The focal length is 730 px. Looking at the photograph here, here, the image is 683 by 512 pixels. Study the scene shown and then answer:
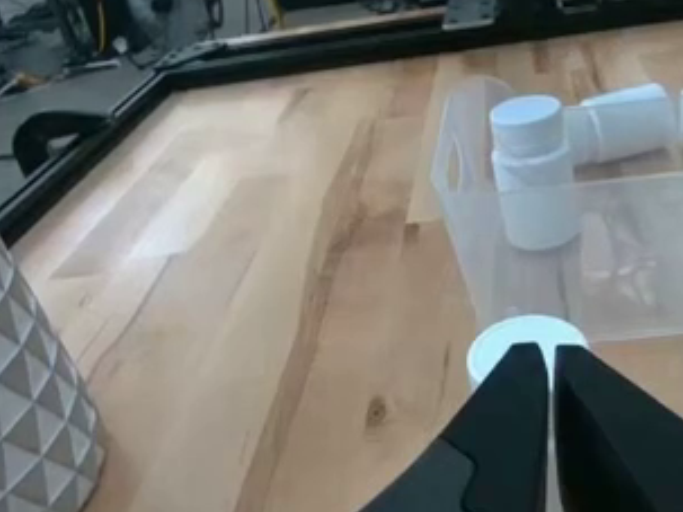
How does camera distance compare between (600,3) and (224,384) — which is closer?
(224,384)

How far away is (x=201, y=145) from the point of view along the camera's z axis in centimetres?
59.8

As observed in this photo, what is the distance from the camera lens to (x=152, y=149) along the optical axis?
615 millimetres

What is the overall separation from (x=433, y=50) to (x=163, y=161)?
0.916 ft

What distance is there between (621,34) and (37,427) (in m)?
0.587

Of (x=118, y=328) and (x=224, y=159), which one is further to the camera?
(x=224, y=159)

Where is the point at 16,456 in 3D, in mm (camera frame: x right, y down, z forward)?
(-109, 69, 275)

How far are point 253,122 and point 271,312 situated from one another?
0.277 m

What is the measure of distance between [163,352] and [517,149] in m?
0.197

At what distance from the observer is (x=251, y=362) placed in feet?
1.149

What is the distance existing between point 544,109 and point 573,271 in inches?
3.80

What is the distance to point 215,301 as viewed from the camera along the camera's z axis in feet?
1.314

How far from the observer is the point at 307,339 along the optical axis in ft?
1.158

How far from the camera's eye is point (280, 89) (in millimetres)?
678

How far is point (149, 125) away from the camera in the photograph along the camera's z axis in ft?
2.174

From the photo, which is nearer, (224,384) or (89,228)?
(224,384)

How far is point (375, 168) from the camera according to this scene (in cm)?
49.7

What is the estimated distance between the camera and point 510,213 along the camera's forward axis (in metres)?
0.283

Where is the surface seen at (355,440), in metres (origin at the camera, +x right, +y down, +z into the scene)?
(0.006, 0.073, 0.292)

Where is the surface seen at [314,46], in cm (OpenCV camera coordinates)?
(-2.4, -20.7, 73.4)

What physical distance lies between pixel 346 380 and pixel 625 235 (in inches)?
5.28

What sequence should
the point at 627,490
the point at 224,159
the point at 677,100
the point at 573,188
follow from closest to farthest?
1. the point at 627,490
2. the point at 573,188
3. the point at 677,100
4. the point at 224,159

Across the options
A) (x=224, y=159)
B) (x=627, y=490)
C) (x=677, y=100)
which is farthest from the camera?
(x=224, y=159)
